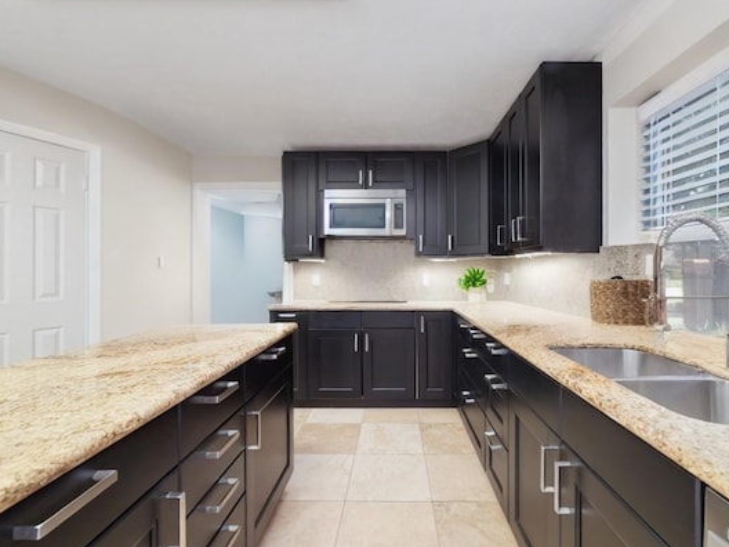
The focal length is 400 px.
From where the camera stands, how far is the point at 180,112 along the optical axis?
303cm

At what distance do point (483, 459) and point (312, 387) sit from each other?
1649mm

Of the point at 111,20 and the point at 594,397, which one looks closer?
the point at 594,397

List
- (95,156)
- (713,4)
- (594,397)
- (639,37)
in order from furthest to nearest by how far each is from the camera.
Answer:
(95,156), (639,37), (713,4), (594,397)

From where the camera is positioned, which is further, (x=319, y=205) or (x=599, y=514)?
(x=319, y=205)

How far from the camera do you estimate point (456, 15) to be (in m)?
1.78

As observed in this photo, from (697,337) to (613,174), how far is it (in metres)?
0.91

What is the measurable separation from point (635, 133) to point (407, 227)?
76.3 inches

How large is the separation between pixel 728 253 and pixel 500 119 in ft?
7.20

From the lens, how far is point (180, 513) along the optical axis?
37.9 inches

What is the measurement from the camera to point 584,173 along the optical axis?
2065 mm

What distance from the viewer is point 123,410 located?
2.71 ft

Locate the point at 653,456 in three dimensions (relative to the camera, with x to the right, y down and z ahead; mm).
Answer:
(527, 333, 687)

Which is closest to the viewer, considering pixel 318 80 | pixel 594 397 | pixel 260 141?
pixel 594 397

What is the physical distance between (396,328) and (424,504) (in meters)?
1.56

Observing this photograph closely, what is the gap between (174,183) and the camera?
3.85 meters

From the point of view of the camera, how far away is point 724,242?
103 centimetres

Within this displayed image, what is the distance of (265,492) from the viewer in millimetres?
1693

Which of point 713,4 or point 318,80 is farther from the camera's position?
point 318,80

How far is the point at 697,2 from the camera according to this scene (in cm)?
143

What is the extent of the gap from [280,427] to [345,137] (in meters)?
2.38

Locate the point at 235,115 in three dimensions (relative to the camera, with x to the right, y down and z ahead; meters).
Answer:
(-0.95, -1.17, 3.03)

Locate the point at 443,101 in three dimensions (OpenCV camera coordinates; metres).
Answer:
(0.54, -1.16, 2.65)
